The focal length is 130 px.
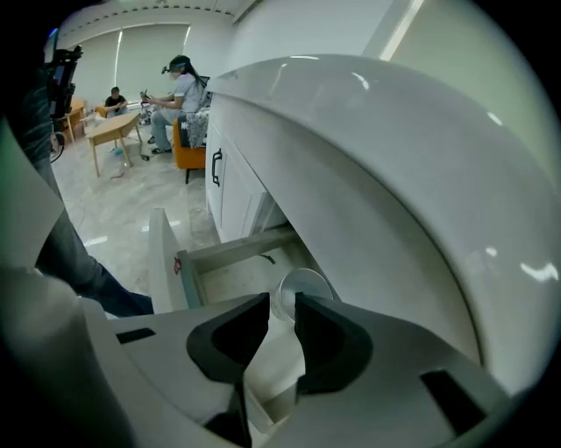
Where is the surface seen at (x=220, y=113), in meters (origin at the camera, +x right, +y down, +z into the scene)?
(-0.187, -0.361, 0.310)

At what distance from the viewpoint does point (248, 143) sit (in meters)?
0.193

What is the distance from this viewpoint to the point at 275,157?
14.2 centimetres

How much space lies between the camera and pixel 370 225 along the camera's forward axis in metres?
0.073

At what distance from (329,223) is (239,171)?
0.723ft

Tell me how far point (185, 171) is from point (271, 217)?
133.7 centimetres

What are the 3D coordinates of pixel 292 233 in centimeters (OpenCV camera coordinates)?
(2.3, 0.9, 25.4)

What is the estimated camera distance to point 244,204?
0.261 metres

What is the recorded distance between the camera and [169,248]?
0.110 meters

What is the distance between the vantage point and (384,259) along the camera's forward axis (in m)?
0.068

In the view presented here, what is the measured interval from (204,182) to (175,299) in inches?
48.21

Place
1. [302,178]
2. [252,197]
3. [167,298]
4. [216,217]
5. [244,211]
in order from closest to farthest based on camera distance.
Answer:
[167,298]
[302,178]
[252,197]
[244,211]
[216,217]

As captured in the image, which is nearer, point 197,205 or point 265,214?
point 265,214

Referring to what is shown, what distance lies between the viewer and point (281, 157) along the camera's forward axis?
0.133 m

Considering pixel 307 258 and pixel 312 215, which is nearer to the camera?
pixel 312 215

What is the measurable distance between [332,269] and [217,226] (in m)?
0.623

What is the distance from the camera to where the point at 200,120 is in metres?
0.662

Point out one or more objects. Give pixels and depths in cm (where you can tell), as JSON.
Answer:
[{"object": "basin", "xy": [378, 192]}, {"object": "open drawer", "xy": [242, 247], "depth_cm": 19.9}, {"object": "pale round cup", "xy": [303, 289]}, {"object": "cabinet door", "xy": [233, 188], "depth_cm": 30.4}]
